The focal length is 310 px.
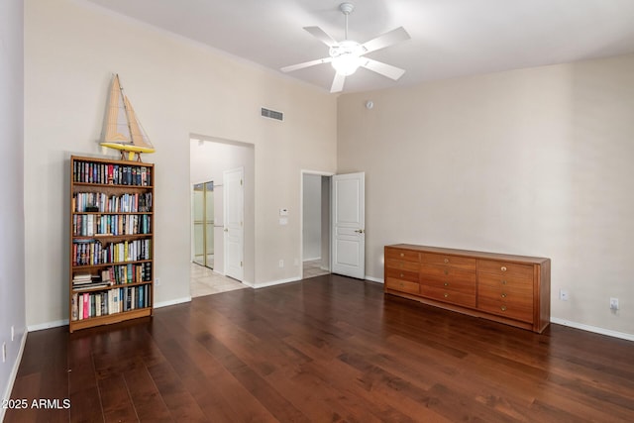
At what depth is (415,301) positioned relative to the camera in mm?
4691

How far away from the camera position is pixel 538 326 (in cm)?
353

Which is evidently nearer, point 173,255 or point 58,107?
point 58,107

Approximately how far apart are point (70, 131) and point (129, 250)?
4.97 ft

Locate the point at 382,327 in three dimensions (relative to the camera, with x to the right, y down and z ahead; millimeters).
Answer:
(775, 1364, 3660)

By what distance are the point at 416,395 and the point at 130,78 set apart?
4.68 metres

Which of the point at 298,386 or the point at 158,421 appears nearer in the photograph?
the point at 158,421

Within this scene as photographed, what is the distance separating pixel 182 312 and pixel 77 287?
120 cm

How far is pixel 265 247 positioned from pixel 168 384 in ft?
10.2

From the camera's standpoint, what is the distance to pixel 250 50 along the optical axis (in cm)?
438

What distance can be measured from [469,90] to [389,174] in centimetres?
178

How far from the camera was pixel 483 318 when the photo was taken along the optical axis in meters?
3.98

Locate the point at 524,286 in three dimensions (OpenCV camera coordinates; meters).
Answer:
(2.42, 0.88, 3.62)

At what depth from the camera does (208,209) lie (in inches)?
288

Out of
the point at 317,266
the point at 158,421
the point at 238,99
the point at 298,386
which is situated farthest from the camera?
the point at 317,266

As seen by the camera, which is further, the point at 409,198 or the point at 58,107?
the point at 409,198

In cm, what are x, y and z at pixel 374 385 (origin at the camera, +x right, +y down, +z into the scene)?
(46, 137, 245)

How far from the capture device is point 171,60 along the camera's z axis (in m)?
4.29

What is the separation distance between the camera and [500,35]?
346cm

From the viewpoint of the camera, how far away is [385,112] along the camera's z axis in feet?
18.5

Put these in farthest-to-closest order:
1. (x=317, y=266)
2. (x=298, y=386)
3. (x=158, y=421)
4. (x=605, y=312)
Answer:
(x=317, y=266)
(x=605, y=312)
(x=298, y=386)
(x=158, y=421)

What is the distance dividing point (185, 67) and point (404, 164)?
12.2ft

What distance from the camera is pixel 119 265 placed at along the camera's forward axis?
148 inches
